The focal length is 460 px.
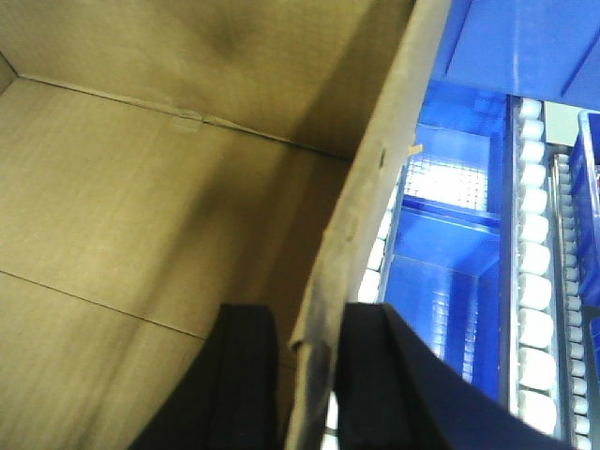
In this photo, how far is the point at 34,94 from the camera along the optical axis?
37.8cm

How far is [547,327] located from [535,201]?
0.141 metres

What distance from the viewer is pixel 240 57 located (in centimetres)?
29.3

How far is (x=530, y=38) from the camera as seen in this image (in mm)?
458

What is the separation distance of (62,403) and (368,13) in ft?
0.898

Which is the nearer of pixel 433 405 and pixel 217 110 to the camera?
pixel 433 405

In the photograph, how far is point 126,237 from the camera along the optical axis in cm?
31.4

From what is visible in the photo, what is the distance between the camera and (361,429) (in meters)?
0.075

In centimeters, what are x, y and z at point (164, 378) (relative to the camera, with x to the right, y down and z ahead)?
(-7.9, 10.0, 27.4)

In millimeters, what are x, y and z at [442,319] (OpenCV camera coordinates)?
(290, 224, 942)

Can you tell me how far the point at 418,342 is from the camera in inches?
3.64

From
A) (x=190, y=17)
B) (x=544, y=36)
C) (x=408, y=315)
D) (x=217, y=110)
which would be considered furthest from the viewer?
(x=408, y=315)

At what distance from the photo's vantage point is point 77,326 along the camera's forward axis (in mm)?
288

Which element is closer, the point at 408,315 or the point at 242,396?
the point at 242,396

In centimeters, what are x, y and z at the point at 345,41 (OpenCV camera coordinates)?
(2.5, -9.1, 25.5)

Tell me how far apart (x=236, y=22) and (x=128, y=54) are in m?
0.095

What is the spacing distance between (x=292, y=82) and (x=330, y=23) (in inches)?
2.19

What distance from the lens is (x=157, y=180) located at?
0.335 metres

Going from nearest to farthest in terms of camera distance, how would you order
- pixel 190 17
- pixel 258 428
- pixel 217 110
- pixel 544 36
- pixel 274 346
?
pixel 258 428, pixel 274 346, pixel 190 17, pixel 217 110, pixel 544 36

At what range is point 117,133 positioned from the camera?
35.6 centimetres

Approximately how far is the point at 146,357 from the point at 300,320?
0.220 m

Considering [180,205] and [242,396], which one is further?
[180,205]

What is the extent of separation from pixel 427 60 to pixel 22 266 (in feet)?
0.928
